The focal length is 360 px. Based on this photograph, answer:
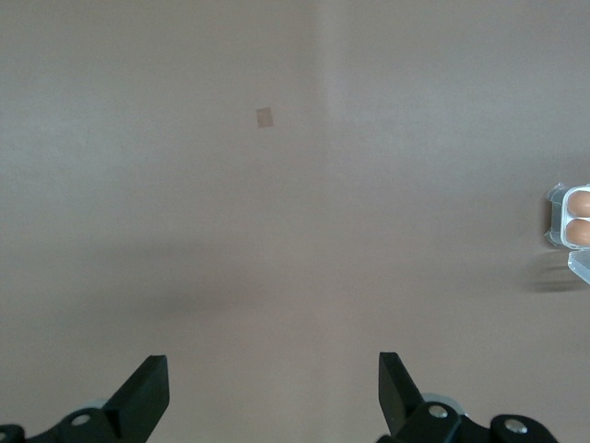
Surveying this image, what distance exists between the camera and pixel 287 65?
0.552 metres

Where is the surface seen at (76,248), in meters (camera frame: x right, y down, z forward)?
(-0.368, 0.038, 0.588)

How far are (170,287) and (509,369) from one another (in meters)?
0.614

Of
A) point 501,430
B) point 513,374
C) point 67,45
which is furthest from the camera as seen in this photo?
point 513,374

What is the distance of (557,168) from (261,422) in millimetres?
669

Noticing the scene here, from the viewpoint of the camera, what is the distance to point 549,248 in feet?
1.980

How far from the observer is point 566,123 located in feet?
1.882

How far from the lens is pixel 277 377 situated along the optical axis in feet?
2.057

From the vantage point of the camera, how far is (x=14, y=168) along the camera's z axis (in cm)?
56.7

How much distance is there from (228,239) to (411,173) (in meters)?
0.319

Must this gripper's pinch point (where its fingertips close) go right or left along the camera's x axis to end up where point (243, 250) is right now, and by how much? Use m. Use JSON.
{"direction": "left", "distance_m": 0.079}

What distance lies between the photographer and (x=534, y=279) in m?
0.611

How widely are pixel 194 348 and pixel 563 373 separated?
2.163ft

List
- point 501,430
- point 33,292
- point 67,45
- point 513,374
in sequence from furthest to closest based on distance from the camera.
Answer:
point 513,374 → point 33,292 → point 67,45 → point 501,430

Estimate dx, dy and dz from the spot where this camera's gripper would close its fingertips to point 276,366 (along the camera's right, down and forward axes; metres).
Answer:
(-0.028, 0.185, 0.460)

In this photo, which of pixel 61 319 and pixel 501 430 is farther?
pixel 61 319

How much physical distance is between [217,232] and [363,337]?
12.17 inches

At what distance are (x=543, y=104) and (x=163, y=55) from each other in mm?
606

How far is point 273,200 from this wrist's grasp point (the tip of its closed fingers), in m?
0.432

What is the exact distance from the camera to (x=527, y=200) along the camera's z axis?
0.591 metres

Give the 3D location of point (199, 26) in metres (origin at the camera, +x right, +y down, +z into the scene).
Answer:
(-0.150, -0.304, 0.541)

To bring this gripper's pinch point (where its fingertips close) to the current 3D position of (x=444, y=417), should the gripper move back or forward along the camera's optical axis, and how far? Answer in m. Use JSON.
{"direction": "back", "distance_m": 0.064}

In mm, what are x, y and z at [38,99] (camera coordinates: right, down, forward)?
(-405, -197, 552)

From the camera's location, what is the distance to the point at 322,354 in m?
0.622

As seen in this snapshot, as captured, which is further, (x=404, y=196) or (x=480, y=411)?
(x=480, y=411)

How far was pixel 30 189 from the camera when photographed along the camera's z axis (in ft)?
1.878
